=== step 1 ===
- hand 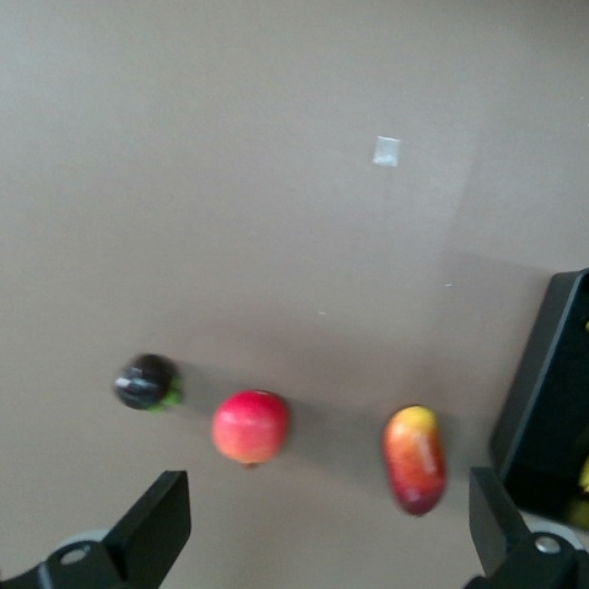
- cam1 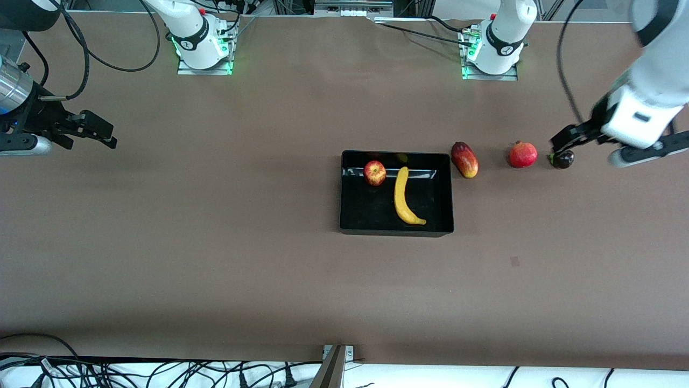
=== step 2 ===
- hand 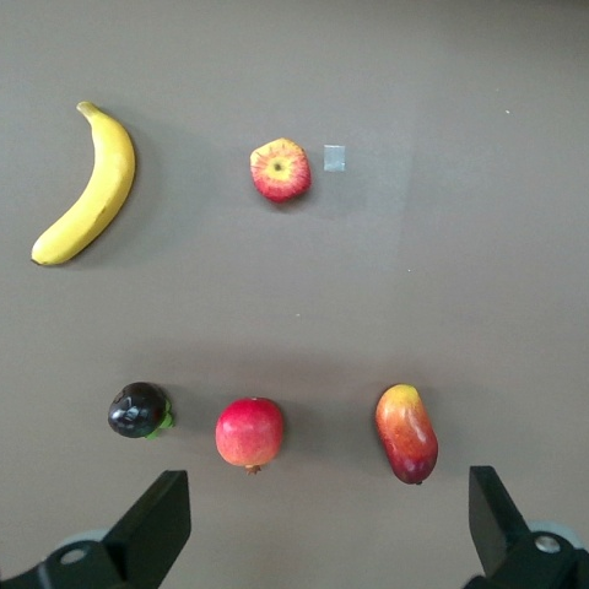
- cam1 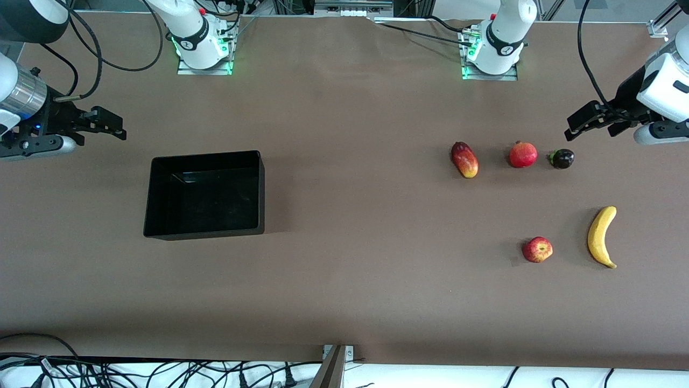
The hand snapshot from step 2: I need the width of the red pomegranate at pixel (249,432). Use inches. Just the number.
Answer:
2.9
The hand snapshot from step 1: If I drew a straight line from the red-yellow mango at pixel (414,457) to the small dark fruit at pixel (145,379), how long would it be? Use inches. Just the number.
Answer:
11.9
